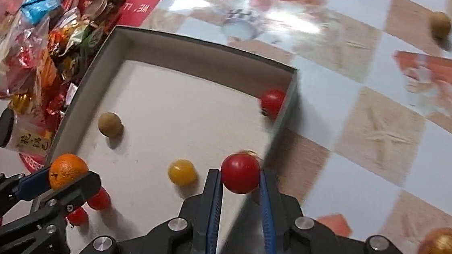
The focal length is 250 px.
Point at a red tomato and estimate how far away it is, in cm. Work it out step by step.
Position in the image: (241, 173)
Edges: (239, 151), (242, 194)
Size in the image = sqrt((242 - 239)**2 + (194 - 151)**2) = 43 px
Real size ~ 2.0 cm
Depth = focal length * real size / size in the image = 250 * 2.0 / 43 = 11.6 cm
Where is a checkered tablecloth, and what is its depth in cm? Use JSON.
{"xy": [366, 0], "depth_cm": 21.5}
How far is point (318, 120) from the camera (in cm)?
19.1
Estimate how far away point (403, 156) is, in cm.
16.3
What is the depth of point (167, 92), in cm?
23.3
